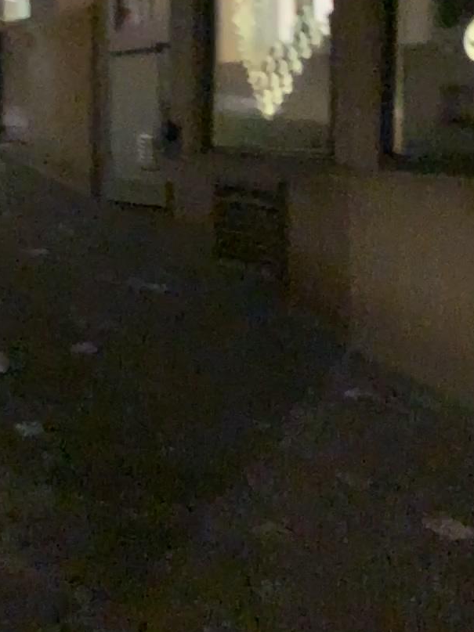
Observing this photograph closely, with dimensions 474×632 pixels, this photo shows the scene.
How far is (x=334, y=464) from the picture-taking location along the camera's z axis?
347 cm

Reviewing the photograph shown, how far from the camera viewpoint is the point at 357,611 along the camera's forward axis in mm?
2713

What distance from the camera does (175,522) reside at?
10.1 feet

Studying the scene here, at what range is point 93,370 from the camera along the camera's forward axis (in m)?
4.13

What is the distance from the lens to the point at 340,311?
4.61 meters

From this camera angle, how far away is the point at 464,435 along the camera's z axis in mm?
3694
